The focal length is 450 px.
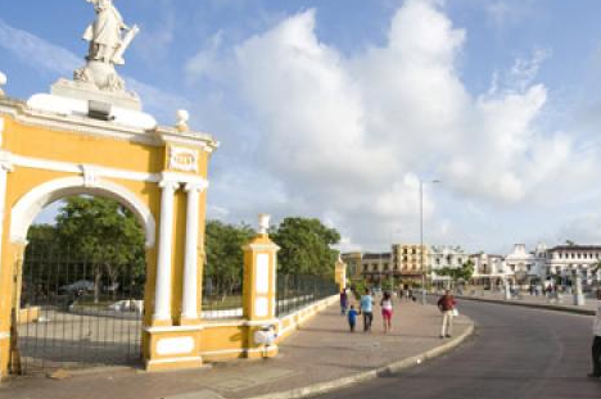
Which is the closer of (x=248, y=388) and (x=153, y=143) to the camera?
(x=248, y=388)

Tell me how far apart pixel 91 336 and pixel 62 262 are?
8.55 meters

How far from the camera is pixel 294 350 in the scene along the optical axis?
12.1 m

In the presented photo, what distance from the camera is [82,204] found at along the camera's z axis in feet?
116

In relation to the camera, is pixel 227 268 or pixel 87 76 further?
pixel 227 268

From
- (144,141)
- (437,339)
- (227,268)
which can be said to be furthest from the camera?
(227,268)

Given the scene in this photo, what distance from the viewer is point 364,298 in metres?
17.1

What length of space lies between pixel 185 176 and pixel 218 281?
37.4 metres

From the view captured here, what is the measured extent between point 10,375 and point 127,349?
4.33m

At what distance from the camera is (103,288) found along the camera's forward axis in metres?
50.3

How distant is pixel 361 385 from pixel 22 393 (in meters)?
5.81

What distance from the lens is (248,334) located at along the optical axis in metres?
11.3

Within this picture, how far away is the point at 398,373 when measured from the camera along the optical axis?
9.24 meters

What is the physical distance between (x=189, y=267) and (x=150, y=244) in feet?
3.27

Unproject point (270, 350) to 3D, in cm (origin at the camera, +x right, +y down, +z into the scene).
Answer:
(-68, 377, 1108)

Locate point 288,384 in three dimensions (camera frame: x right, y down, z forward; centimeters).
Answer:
(-19, 337, 804)

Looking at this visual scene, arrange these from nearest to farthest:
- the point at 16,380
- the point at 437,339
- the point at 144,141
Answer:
the point at 16,380
the point at 144,141
the point at 437,339

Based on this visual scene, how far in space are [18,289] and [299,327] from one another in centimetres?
1057

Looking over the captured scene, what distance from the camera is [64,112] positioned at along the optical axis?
10.9 metres

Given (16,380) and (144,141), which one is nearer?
(16,380)

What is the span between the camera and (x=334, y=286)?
137ft

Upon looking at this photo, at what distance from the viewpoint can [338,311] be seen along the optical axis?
32.0m

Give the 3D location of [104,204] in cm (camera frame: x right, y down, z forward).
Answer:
(-1341, 66, 3520)
